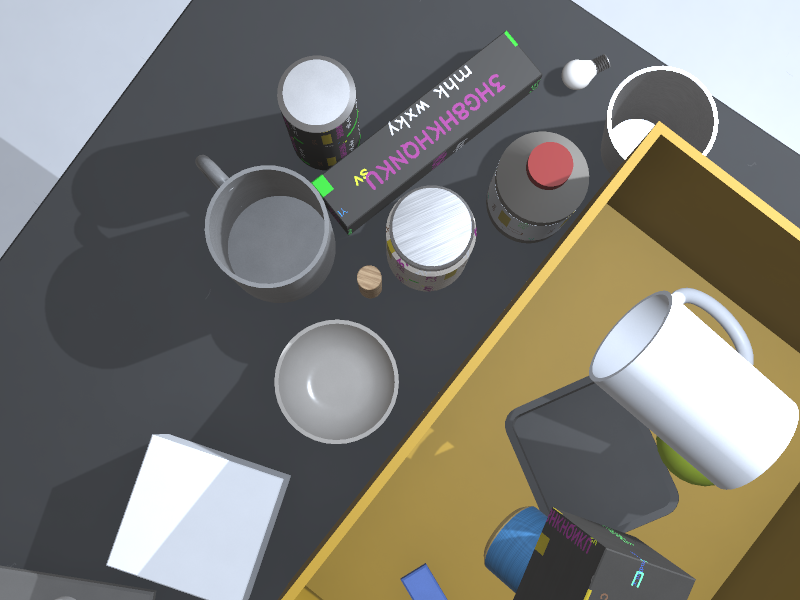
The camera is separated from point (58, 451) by 95.3 cm.
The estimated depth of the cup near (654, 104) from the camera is 94.6 cm.
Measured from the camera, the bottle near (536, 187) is 85.0 cm away.
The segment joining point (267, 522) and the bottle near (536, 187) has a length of 29.7 cm.
